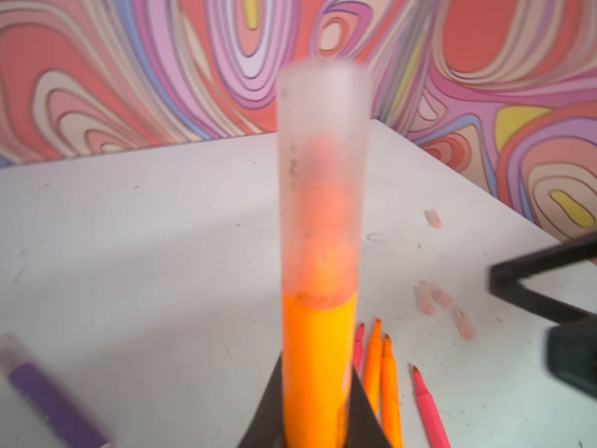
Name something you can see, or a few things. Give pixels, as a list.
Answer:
- orange pen (317,369)
- pen cap (321,174)

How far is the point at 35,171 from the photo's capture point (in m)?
0.370

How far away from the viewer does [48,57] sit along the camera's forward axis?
1.160 feet

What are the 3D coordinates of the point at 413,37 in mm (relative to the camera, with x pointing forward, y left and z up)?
(666, -318, 479)

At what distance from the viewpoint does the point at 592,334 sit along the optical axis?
7.1 cm

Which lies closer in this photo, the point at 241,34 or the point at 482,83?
the point at 241,34

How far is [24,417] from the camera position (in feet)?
0.655

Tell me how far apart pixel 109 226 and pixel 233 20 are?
14.80 inches

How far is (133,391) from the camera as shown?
8.64 inches

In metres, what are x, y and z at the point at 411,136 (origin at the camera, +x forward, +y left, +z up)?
(0.750, -0.351, 0.252)

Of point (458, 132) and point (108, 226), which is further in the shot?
point (458, 132)

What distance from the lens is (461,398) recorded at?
0.254m

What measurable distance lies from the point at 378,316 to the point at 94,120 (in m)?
0.510

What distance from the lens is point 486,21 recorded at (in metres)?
0.531

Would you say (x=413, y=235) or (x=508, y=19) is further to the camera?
(x=508, y=19)

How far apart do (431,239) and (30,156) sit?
643 millimetres

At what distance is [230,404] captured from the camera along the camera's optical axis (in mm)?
222
